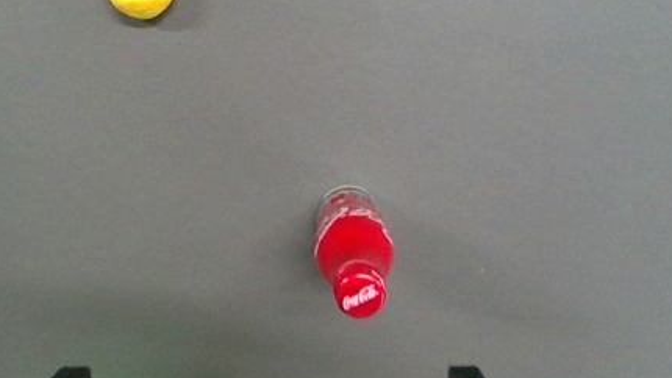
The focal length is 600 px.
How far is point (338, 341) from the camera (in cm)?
52.1
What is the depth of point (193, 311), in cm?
52.0
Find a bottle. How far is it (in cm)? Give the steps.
Position in the image: (353, 247)
Edges: (319, 268), (388, 236)
Span in the image = sqrt((388 - 319)**2 + (268 - 236)**2) = 76 px
Physical span ~ 4.8 cm
Depth = focal length * physical span / span in the image = 600 * 4.8 / 76 = 37.9 cm
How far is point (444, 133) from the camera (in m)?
0.49
